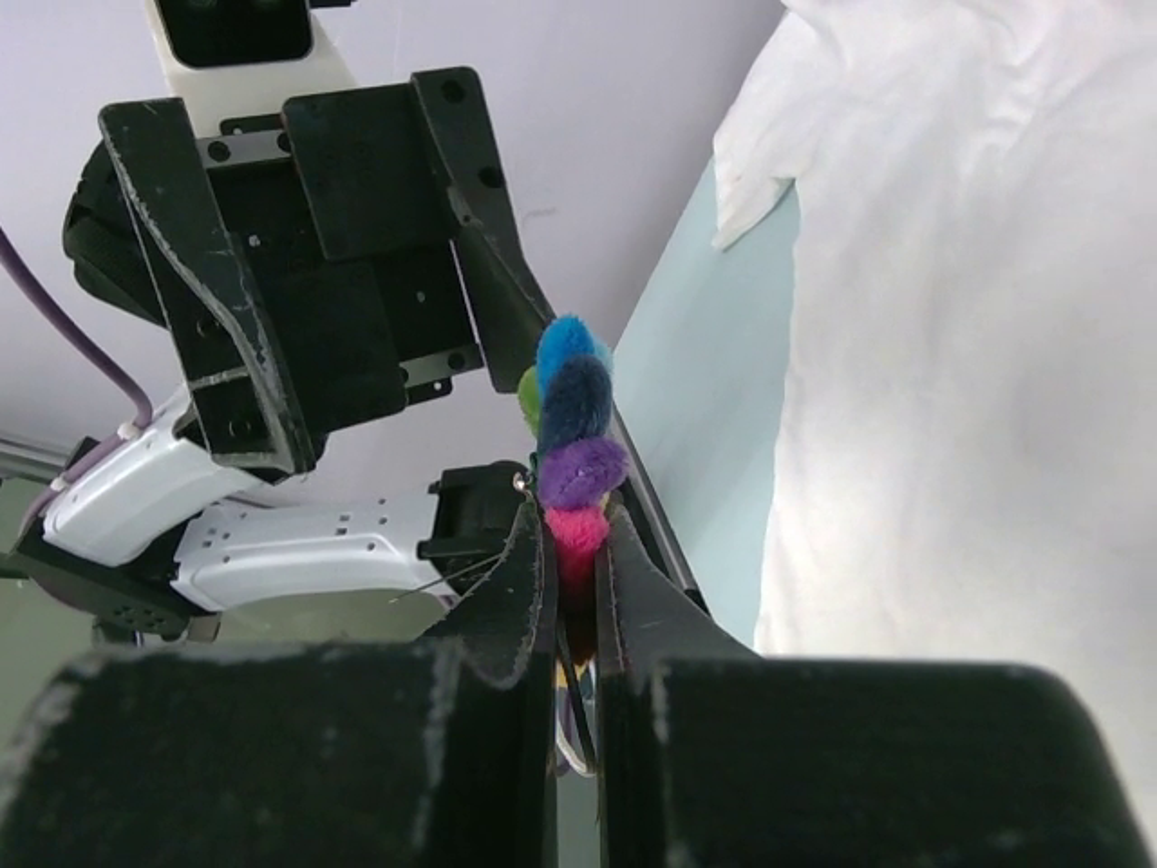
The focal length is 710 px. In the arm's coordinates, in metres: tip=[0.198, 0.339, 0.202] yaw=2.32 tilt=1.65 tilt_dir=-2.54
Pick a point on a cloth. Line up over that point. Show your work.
Cloth: at (966, 143)
Spot straight below the gripper: (1141, 713)
Offset right in the picture ≈ 0.079 m (measured parallel to the ground, though from here the point appears left of the landing spot)
Offset up in the picture ≈ 0.248 m
Picture right, in the arm's axes = (cos(yaw), sin(yaw)) = (cos(2.32), sin(2.32)) = (-0.681, 0.732)
Picture up, in the arm's axes = (-sin(yaw), cos(yaw)) = (-0.732, -0.681)
Move = offset right × picture right + offset up × picture up = 0.079 × (-0.681, 0.732) + 0.248 × (-0.732, -0.681) = (-0.235, -0.111) m
New position = tip + move = (0.198, 0.339) + (-0.235, -0.111) = (-0.037, 0.228) m
Distance to move = √((-0.235)² + (-0.111)²) = 0.260 m
Lined up before moving (within 0.02 m)? 0.260 ≥ 0.02, so no
